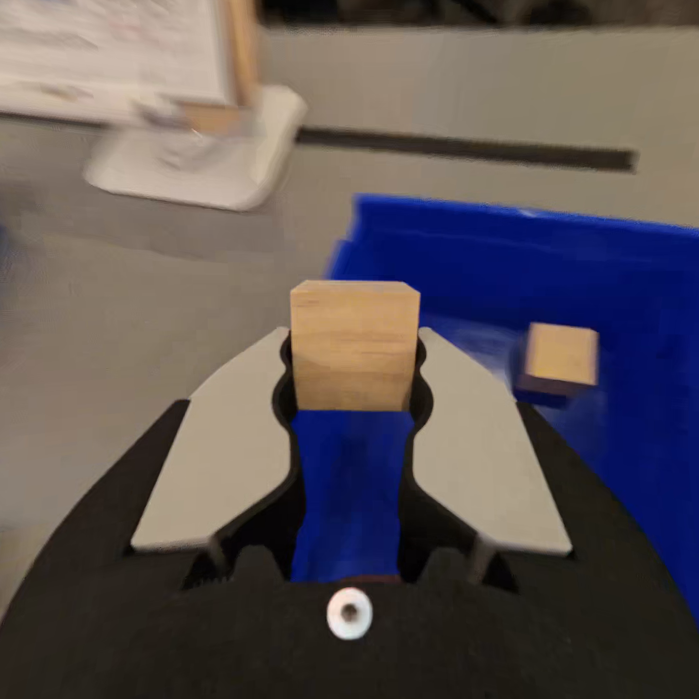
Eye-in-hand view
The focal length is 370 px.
| farther of the wooden cube at (353, 350) and the blue bin at (580, 267) | blue bin |
| range the wooden cube at (353, 350) to the blue bin at (580, 267) (centimeters) | 19.8 |
| range the framed sheet at (100, 23) to the spot at (445, 131) (centimeters) | 29.1 |
| the framed sheet at (100, 23) camera range (centimeters) | 24.8 |
| depth to the spot at (213, 434) (centimeters) | 8.2 |
| point-to-point distance the spot at (213, 434)–the spot at (526, 4) (centimeters) | 194.8 |
